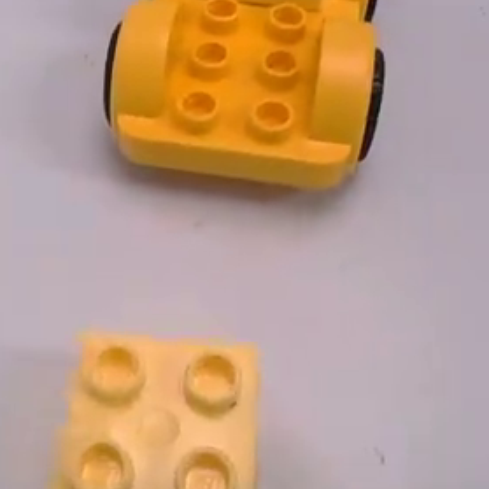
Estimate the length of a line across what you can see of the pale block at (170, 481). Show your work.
True span ≈ 3.1 cm
Opposite edges: (50, 477), (257, 484)
Span in pixels = sqrt((257 - 50)^2 + (484 - 477)^2) = 207 px
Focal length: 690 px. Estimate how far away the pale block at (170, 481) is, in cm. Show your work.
Distance = focal length * true span / span in pixels = 690 * 3.1 / 207 = 10.3 cm
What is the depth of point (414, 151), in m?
0.170
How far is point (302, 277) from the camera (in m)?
0.150
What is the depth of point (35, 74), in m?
0.184
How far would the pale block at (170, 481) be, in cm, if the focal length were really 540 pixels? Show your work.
Distance = focal length * true span / span in pixels = 540 * 3.1 / 207 = 8.1 cm
